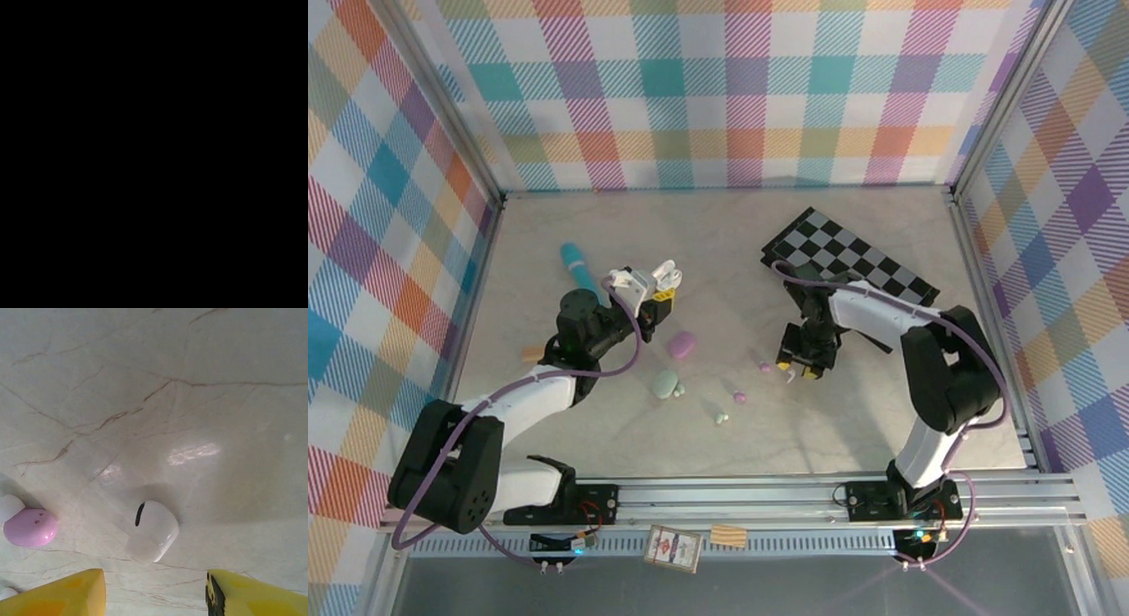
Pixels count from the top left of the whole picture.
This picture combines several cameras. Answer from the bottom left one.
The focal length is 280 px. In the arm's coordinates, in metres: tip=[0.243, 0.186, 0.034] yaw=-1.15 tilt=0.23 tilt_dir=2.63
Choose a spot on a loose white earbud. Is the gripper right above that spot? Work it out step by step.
Loose white earbud: at (152, 530)
Going straight down, the gripper lands at: (161, 550)
Error right in the image ≈ -0.003 m
Error up in the image ≈ 0.008 m
Image right, in the arm's axes = (cos(yaw), sin(yaw)) = (cos(-1.15), sin(-1.15)) = (0.408, -0.913)
Image up, in the arm's axes = (-sin(yaw), cos(yaw)) = (0.913, 0.408)
Move = error right * image right + error up * image up = -0.003 * (0.408, -0.913) + 0.008 * (0.913, 0.408) = (0.006, 0.006) m
Target = tip + move = (0.243, 0.186) + (0.006, 0.006) = (0.249, 0.192) m
Distance to move = sqrt(0.006^2 + 0.006^2) = 0.008 m
Lined up (within 0.02 m)? 0.008 < 0.02, so yes
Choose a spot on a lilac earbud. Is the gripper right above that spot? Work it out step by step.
Lilac earbud: at (29, 526)
Going straight down, the gripper lands at: (161, 550)
Error right in the image ≈ -0.052 m
Error up in the image ≈ 0.006 m
Image right, in the arm's axes = (cos(yaw), sin(yaw)) = (cos(-1.15), sin(-1.15)) = (0.408, -0.913)
Image up, in the arm's axes = (-sin(yaw), cos(yaw)) = (0.913, 0.408)
Move = error right * image right + error up * image up = -0.052 * (0.408, -0.913) + 0.006 * (0.913, 0.408) = (-0.016, 0.050) m
Target = tip + move = (0.243, 0.186) + (-0.016, 0.050) = (0.227, 0.236) m
Distance to move = sqrt((-0.016)^2 + 0.050^2) = 0.052 m
Lined up (within 0.02 m)? 0.052 >= 0.02, so no
